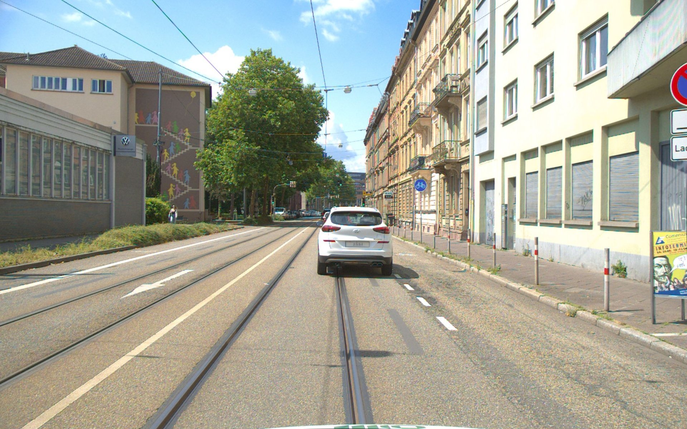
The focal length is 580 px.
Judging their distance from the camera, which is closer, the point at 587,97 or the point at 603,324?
the point at 603,324

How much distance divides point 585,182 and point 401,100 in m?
40.4

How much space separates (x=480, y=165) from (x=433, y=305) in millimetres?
17784

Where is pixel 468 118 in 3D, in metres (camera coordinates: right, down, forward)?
(6.17, -4.53, 29.81)

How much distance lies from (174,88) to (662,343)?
60067 mm

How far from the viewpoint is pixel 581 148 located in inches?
647

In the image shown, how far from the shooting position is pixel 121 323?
25.3 feet

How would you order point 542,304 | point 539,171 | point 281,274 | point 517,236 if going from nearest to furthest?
1. point 542,304
2. point 281,274
3. point 539,171
4. point 517,236

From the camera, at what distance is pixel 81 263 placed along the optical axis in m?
16.7

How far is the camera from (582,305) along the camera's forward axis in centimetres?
953

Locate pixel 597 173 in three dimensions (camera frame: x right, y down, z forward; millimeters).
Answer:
(6464, -942, 15035)

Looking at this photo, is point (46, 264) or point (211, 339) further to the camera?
point (46, 264)

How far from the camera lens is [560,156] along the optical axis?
58.6 feet

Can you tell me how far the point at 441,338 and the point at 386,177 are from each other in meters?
65.1

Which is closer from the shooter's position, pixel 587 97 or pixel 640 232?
pixel 640 232

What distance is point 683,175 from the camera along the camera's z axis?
11653mm

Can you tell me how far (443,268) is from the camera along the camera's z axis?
1674 centimetres

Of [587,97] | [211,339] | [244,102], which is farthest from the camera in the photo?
[244,102]

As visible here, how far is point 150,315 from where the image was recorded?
8277 millimetres

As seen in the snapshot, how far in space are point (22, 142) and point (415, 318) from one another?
22394 millimetres

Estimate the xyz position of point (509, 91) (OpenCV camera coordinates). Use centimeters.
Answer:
(645, -459, 2328)

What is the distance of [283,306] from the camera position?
9.32 m

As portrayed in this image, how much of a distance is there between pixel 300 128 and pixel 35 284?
51.6 metres
